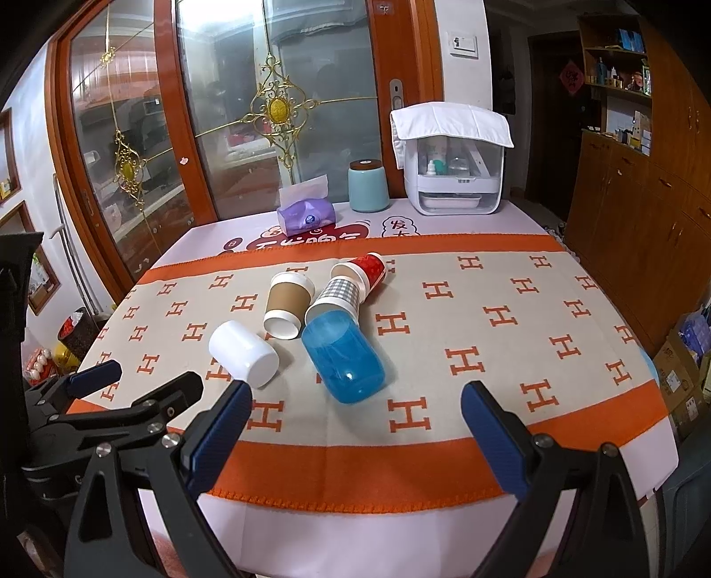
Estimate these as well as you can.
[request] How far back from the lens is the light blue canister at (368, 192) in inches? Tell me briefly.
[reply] That's 26.9 inches.
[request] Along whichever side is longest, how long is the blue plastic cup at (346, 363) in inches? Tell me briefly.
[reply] Somewhere around 4.5 inches.
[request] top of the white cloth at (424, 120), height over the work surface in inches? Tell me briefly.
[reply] It reaches 11.3 inches.
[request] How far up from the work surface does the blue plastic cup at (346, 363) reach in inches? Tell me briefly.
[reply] I'd say 2.4 inches.
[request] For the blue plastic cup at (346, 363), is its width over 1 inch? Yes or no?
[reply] yes
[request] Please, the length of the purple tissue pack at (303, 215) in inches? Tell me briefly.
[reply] around 5.7 inches
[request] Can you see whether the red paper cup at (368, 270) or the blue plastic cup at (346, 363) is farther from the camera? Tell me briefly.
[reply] It's the red paper cup.
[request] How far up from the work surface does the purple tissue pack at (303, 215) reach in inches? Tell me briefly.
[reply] It stands 2.6 inches high.
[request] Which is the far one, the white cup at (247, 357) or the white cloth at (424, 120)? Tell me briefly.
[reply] The white cloth, by depth.
